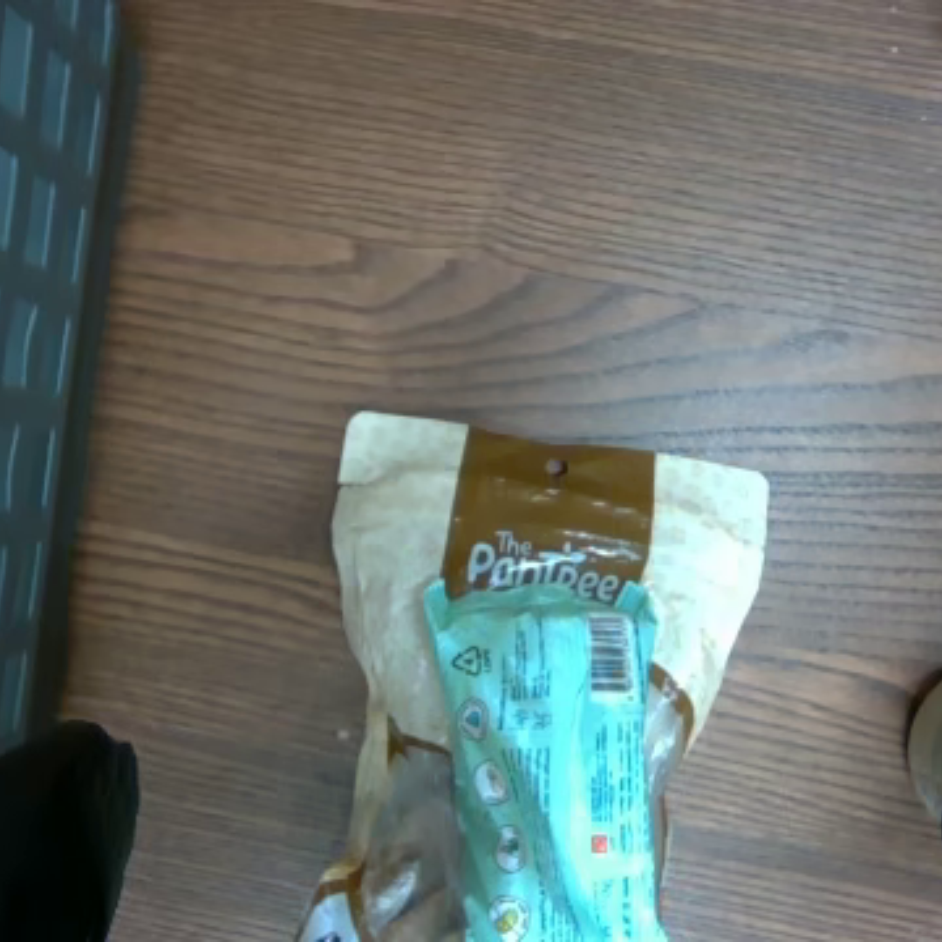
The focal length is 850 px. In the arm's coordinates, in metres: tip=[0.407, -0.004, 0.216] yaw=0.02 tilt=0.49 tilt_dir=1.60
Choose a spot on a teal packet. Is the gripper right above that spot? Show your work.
Teal packet: at (542, 652)
Spot straight below the gripper: (530, 597)
Error right in the image ≈ 0.004 m
Error up in the image ≈ -0.015 m
Image right, in the arm's axes = (cos(yaw), sin(yaw)) = (cos(0.02), sin(0.02)) = (1.000, 0.020)
Image up, in the arm's axes = (-sin(yaw), cos(yaw)) = (-0.020, 1.000)
Move = error right × image right + error up × image up = 0.004 × (1.000, 0.020) + (-0.015) × (-0.020, 1.000) = (0.004, -0.015) m
Target = tip + move = (0.407, -0.004) + (0.004, -0.015) = (0.411, -0.019) m
Length of the move = √(0.004² + (-0.015)²) = 0.016 m
Lined up (within 0.02 m)? 0.016 < 0.02, so yes
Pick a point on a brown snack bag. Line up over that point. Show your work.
Brown snack bag: at (480, 508)
Spot straight below the gripper: (530, 597)
Error right in the image ≈ -0.018 m
Error up in the image ≈ 0.029 m
Image right, in the arm's axes = (cos(yaw), sin(yaw)) = (cos(0.02), sin(0.02)) = (1.000, 0.020)
Image up, in the arm's axes = (-sin(yaw), cos(yaw)) = (-0.020, 1.000)
Move = error right × image right + error up × image up = -0.018 × (1.000, 0.020) + 0.029 × (-0.020, 1.000) = (-0.019, 0.029) m
Target = tip + move = (0.407, -0.004) + (-0.019, 0.029) = (0.388, 0.025) m
Length of the move = √((-0.019)² + 0.029²) = 0.035 m
Lined up to begin with (within 0.02 m)? 0.035 ≥ 0.02, so no
